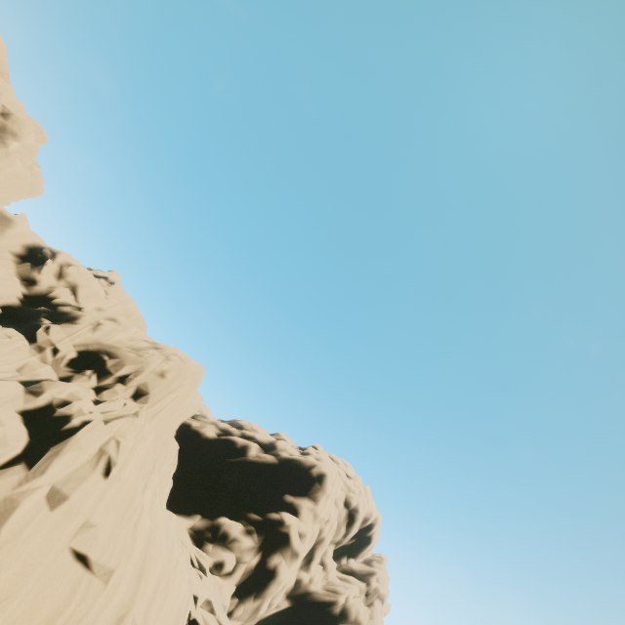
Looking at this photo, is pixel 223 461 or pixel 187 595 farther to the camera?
pixel 223 461

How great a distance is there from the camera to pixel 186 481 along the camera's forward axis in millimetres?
26266

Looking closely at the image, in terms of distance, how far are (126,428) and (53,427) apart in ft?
9.65

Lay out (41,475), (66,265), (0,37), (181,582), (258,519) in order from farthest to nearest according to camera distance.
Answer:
(66,265), (258,519), (0,37), (181,582), (41,475)

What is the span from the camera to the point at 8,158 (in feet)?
79.6

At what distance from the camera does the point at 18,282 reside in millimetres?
24172

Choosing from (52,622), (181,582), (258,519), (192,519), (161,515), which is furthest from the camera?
(258,519)

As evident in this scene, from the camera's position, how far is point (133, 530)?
40.4 feet

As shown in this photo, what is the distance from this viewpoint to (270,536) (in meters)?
25.3

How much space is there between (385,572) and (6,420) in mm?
39593

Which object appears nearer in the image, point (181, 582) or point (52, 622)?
point (52, 622)

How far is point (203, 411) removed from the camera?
197 feet

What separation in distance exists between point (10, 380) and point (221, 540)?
1747cm

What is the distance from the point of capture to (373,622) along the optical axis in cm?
3097

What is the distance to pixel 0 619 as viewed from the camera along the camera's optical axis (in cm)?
794

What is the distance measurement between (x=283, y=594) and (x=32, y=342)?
92.4 feet

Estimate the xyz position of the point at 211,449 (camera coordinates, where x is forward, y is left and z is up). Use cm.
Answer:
(2958, 957, -1299)

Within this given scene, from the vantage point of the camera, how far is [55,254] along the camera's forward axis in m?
28.2

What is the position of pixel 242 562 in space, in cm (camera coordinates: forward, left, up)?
(2306, 515, -1849)

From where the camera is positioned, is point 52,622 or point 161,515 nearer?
point 52,622

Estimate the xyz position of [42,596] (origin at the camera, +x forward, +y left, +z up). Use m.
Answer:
(8.89, 7.68, -8.07)

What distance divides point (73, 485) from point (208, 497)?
17.1 metres

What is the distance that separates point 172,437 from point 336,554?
932 inches
